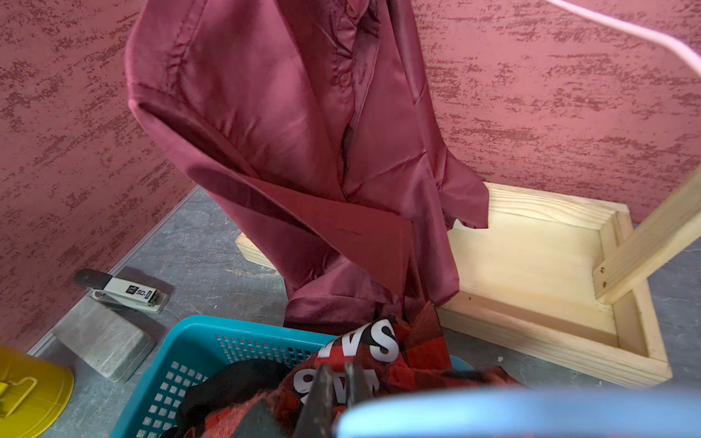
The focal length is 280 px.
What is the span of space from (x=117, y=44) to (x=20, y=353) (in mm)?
502

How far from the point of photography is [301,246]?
252 mm

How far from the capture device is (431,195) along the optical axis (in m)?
0.406

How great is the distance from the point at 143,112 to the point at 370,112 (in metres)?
0.276

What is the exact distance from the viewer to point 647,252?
333 millimetres

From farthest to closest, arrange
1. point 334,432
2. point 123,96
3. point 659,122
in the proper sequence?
point 123,96 → point 659,122 → point 334,432

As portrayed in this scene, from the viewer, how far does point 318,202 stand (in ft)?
0.639

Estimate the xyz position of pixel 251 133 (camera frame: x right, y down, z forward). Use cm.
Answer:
(-6.4, -5.1, 17.9)

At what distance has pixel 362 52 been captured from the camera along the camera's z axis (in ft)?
0.999

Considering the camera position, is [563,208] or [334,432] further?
[563,208]

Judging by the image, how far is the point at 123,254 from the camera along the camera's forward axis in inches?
24.22

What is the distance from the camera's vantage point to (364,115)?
35.0 cm

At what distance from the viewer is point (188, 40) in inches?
4.93

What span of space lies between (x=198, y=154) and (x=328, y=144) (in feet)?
0.393

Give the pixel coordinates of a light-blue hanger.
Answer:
[505, 415]

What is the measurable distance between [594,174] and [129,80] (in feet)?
1.897

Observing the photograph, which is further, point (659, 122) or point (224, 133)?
point (659, 122)

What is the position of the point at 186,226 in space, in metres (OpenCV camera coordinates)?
(-0.350, 0.015, 0.585)
